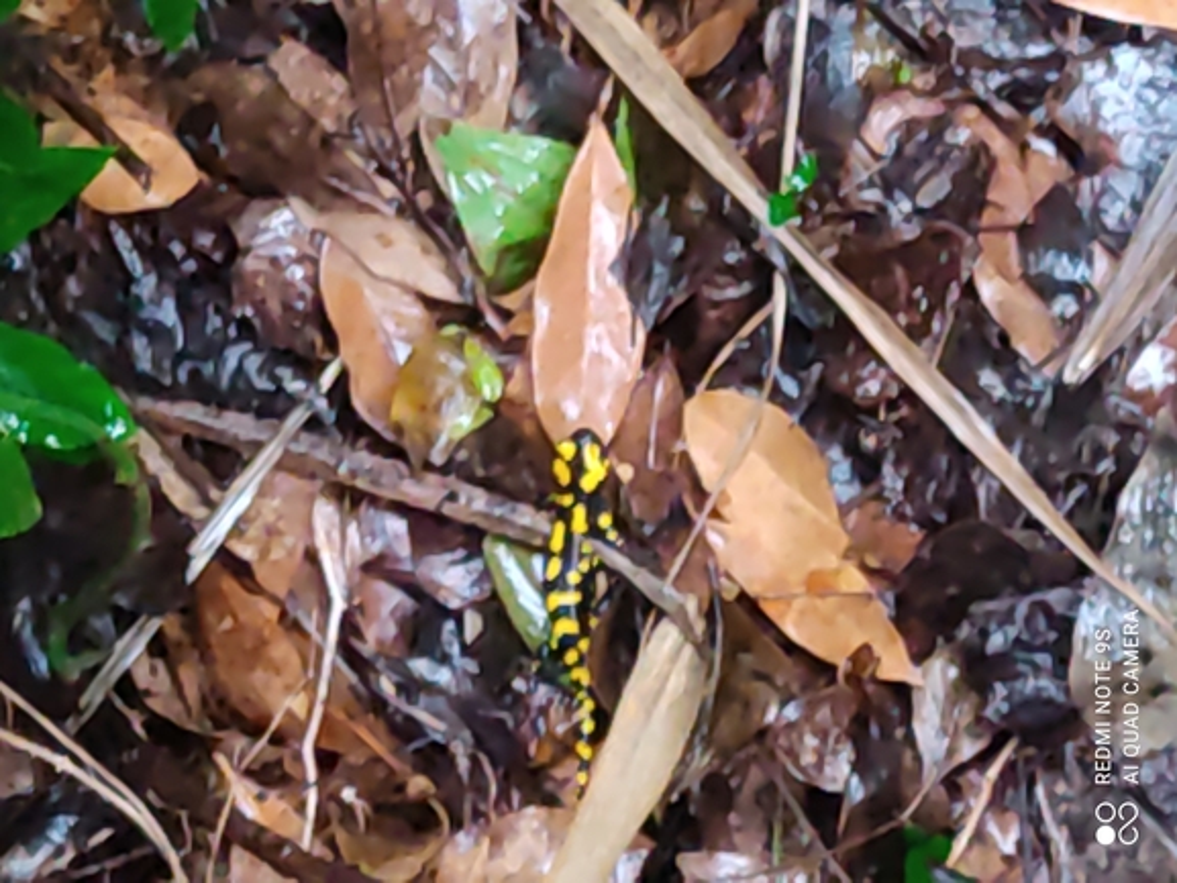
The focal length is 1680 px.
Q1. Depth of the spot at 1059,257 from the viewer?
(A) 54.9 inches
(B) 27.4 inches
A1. (B) 27.4 inches

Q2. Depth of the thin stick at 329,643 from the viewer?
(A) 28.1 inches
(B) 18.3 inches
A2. (A) 28.1 inches

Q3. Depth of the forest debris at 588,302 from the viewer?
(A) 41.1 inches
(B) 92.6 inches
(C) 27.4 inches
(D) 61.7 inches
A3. (C) 27.4 inches

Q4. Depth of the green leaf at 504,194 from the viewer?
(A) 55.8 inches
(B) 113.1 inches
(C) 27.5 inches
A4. (C) 27.5 inches

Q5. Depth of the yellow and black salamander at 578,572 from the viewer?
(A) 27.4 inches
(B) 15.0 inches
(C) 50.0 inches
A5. (A) 27.4 inches

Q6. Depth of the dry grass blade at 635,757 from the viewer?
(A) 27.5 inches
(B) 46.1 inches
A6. (A) 27.5 inches

